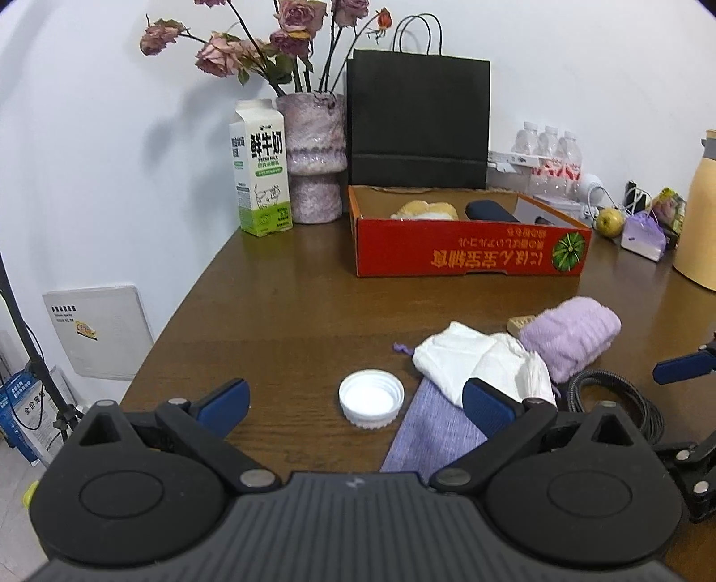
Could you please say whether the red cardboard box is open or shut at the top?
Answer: The red cardboard box is open at the top.
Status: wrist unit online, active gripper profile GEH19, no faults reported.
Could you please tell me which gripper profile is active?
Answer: GEH19
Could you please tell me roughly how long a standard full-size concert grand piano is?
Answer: A concert grand piano is roughly 2.7 metres long, or about 9 feet.
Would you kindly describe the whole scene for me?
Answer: A brown table against a white wall holds a red cardboard box, a carton, a vase of dried-looking flowers and a black paper bag towards the back. Nearer the camera are a small round white object, some white and purple cloths and a dark coiled ring. Black gripper parts with blue tips fill the bottom of the view.
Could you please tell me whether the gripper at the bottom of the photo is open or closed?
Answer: It is open.
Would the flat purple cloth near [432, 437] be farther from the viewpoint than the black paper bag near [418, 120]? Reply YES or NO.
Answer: NO
